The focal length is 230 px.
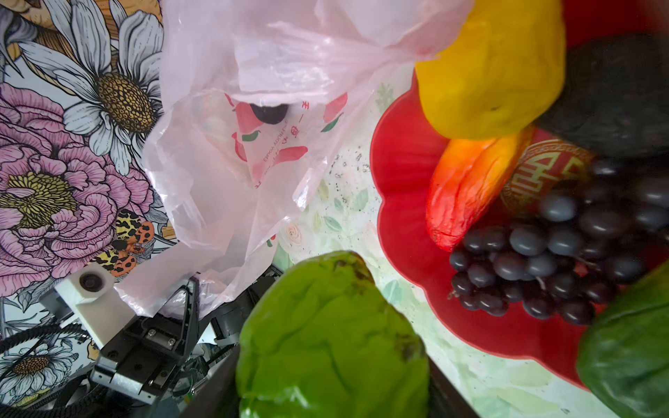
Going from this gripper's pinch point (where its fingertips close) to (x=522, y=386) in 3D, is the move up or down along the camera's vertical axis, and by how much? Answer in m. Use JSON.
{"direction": "down", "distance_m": 0.104}

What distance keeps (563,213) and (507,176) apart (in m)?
0.040

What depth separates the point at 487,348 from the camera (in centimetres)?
19.2

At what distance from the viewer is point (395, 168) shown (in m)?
0.215

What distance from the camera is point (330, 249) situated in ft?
1.204

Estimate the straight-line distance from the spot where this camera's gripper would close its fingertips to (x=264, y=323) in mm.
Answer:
36

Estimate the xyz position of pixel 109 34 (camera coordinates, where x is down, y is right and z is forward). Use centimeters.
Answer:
(-30.2, -38.4, 41.1)

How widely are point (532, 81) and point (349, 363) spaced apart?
5.40 inches

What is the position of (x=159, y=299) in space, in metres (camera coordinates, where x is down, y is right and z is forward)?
(0.071, -0.160, 0.221)

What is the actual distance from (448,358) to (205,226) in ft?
1.011

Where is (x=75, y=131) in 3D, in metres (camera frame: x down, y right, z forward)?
(-0.148, -0.457, 0.423)

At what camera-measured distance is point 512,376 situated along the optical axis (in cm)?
23.5

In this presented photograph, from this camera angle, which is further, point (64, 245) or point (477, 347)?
point (64, 245)

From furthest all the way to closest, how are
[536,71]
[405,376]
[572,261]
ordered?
[572,261] > [536,71] > [405,376]

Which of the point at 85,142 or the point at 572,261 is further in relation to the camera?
the point at 85,142

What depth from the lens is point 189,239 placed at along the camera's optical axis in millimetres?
228

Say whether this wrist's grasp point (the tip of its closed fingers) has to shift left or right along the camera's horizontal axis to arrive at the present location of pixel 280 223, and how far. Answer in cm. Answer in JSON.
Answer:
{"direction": "left", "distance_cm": 4.9}

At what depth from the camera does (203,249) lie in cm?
24.3

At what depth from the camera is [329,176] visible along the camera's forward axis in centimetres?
32.2

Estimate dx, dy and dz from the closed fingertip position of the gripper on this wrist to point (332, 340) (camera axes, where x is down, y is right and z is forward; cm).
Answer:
(-1.8, 0.1, -2.8)

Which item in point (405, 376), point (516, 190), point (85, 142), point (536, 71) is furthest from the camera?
point (85, 142)

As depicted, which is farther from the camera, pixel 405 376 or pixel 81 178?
pixel 81 178

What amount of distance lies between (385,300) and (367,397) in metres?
0.026

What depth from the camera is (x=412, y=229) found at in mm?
230

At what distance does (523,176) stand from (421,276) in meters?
0.110

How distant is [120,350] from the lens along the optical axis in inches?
8.54

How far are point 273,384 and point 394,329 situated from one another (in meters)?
0.037
